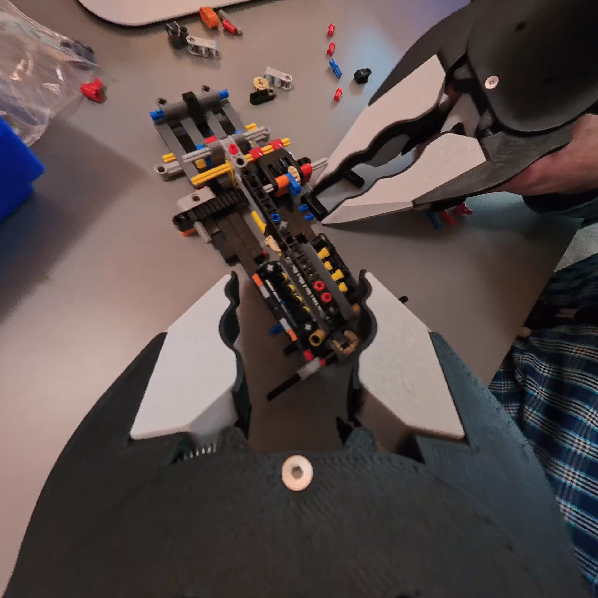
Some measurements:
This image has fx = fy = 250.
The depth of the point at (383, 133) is 16 cm.
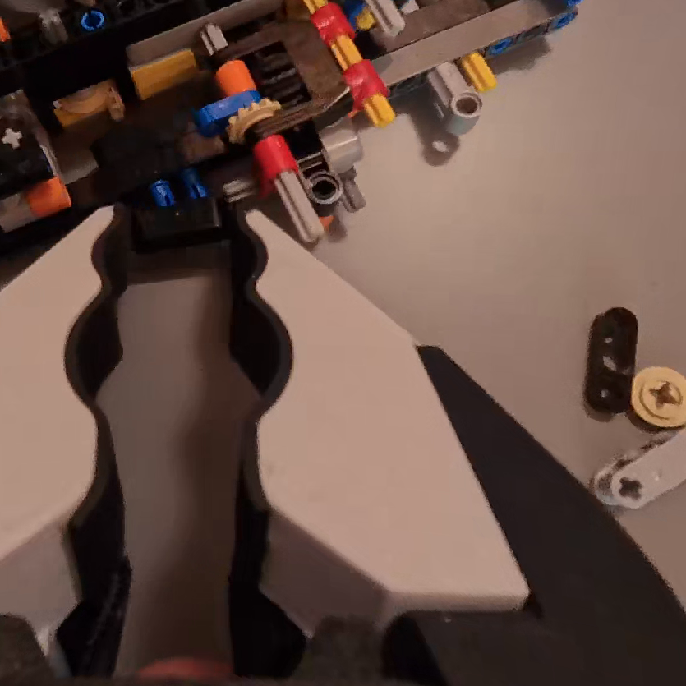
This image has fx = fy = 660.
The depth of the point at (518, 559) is 8 cm.
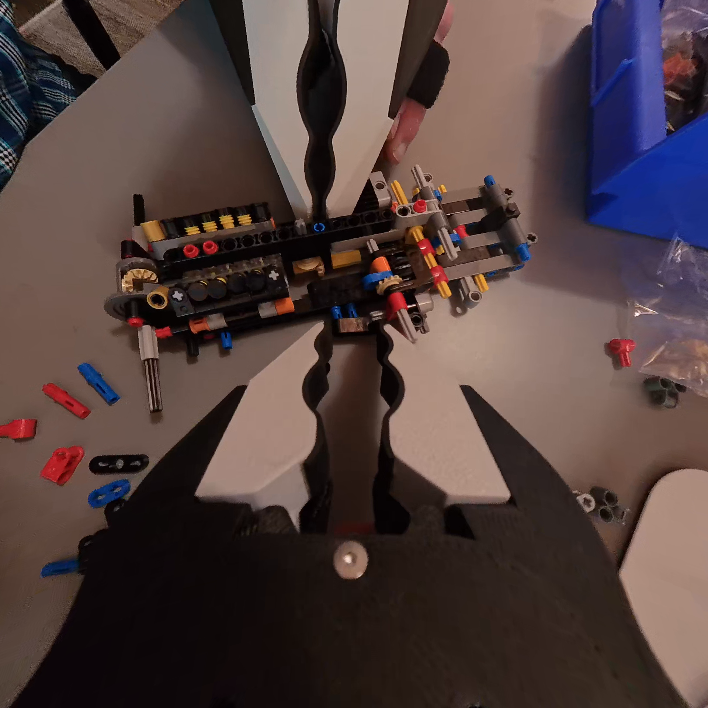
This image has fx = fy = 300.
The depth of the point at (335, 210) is 14 cm.
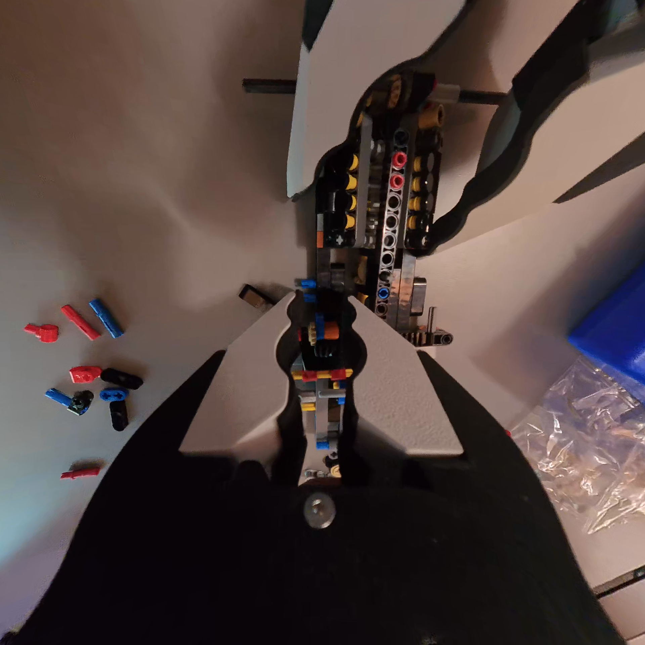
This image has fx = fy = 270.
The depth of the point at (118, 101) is 13 cm.
